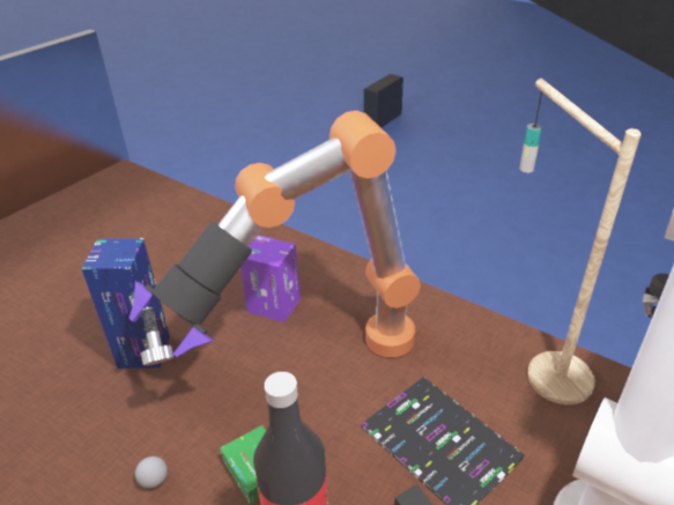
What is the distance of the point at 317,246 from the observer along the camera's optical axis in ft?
4.15

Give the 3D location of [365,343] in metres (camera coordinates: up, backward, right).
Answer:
(-0.155, -1.042, 0.050)

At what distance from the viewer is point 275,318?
43.02 inches

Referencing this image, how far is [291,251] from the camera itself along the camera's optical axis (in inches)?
41.39

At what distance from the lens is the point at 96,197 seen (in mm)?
1433

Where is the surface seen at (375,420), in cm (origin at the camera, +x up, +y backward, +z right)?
(-24.8, -90.5, 5.7)

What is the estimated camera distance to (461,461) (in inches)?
33.17

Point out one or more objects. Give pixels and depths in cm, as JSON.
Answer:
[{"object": "bottle", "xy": [290, 467], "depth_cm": 62.4}, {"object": "bolt", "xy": [154, 341], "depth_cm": 83.5}, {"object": "box", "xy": [116, 297], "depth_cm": 92.3}]

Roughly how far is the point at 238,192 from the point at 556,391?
0.57m

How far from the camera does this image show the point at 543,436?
880 mm

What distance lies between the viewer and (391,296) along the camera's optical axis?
3.056 feet

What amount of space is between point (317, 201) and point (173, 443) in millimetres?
1687

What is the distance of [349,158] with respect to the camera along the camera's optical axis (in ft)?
2.50

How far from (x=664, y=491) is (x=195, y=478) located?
0.59m

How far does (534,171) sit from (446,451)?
2056 millimetres
